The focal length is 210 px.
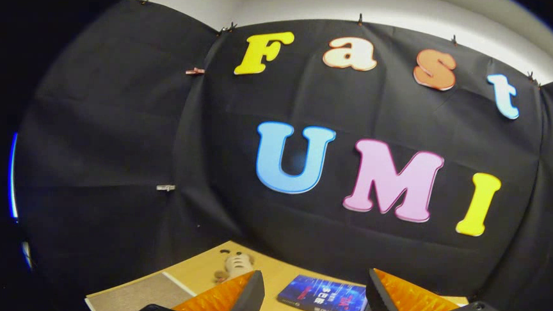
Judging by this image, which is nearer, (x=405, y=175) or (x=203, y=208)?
(x=405, y=175)

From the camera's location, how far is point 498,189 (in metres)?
0.47

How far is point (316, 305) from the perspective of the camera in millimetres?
431

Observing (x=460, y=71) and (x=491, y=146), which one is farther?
(x=460, y=71)

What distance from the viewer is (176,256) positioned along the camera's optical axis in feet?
3.26

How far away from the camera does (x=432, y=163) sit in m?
0.62

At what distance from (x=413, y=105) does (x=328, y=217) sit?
0.63 meters

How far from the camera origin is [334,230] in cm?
75.8

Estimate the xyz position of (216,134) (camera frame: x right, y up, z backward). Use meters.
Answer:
(-0.327, 0.139, -1.098)

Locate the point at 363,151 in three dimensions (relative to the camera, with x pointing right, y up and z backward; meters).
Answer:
(0.325, 0.025, -0.749)

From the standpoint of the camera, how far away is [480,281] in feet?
1.37

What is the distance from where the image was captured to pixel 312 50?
0.91 m

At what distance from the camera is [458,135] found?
585 millimetres

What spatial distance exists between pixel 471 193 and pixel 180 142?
1.42m

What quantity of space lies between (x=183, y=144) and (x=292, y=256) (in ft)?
2.91

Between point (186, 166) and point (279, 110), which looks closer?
point (279, 110)

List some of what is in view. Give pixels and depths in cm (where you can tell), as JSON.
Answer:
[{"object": "small plush toy", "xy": [236, 264], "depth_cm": 61.5}, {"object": "tan mat", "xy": [132, 299]}, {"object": "blue book", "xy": [322, 296], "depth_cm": 47.3}]

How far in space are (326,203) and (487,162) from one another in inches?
27.99
